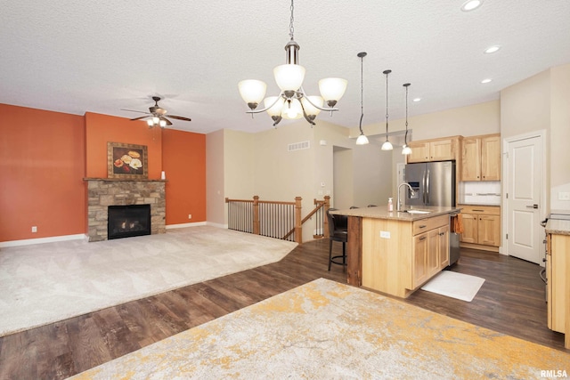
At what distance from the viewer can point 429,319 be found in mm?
770

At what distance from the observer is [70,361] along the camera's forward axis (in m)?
1.93

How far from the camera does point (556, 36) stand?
305 centimetres

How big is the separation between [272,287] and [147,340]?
60.0 inches

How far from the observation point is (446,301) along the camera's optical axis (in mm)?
2889

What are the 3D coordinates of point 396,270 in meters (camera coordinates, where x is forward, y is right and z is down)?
(3.03, 1.35, 0.98)

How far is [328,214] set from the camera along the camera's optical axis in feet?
13.0

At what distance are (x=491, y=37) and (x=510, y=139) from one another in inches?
94.0

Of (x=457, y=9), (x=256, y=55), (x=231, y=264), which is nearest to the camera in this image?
(x=457, y=9)

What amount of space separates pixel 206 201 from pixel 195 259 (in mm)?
4339

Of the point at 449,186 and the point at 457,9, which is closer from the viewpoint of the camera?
the point at 457,9

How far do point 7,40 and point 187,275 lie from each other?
3672 millimetres

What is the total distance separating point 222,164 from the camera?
7.82 metres

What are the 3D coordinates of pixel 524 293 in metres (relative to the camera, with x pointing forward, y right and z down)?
(3.05, 2.90, 1.25)

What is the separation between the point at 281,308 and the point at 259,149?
25.2ft

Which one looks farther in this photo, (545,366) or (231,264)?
(231,264)

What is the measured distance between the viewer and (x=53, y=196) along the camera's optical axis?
233 inches

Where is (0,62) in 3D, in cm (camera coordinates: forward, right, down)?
(356, -403, -180)

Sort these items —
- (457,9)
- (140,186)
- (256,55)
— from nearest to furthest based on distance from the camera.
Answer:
(457,9) → (256,55) → (140,186)

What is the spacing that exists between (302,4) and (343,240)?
9.89ft

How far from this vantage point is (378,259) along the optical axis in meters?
3.20

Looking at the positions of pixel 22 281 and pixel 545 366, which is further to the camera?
pixel 22 281

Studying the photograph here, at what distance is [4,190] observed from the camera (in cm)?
538
